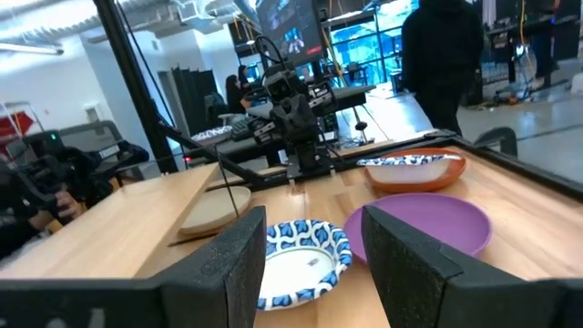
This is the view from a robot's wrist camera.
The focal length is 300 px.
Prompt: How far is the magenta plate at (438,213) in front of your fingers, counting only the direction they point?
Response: 30.6 cm in the pointing direction.

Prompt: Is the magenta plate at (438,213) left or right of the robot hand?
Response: Hmm, right.

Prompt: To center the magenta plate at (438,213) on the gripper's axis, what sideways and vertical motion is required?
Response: You'd move 22.0 cm right and 17.5 cm down.

